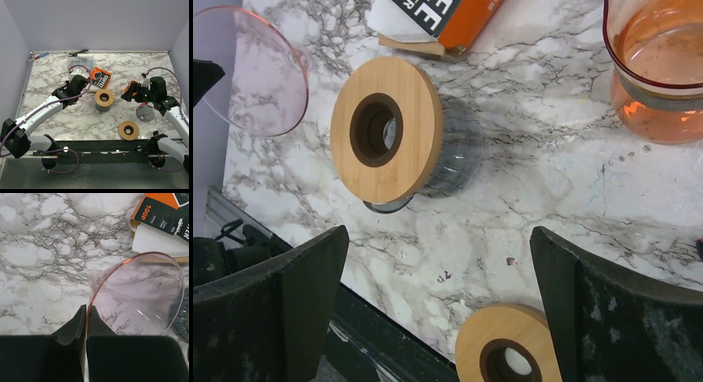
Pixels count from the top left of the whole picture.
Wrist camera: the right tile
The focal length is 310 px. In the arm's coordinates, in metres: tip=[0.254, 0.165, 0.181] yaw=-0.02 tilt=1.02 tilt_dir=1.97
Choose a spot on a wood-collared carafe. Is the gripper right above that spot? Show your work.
Wood-collared carafe: pixel (388, 131)
Going straight down, the gripper lands at: (545, 215)
Error right in the image: about -0.111 m
Error up in the image: about 0.078 m
Image right, in the arm's axes = (cos(yaw), sin(yaw)) = (cos(-0.02), sin(-0.02)) = (1.000, -0.020)
Image up, in the arm's axes = (-sin(yaw), cos(yaw)) = (0.020, 1.000)
Move = error right * image right + error up * image up = -0.111 * (1.000, -0.020) + 0.078 * (0.020, 1.000) = (-0.109, 0.080) m
Goal = tip + move = (0.254, 0.165) + (-0.109, 0.080) = (0.145, 0.245) m
Length of the move = sqrt((-0.109)^2 + 0.080^2) = 0.135 m
Lined up (within 0.02 m)? 0.135 >= 0.02, so no
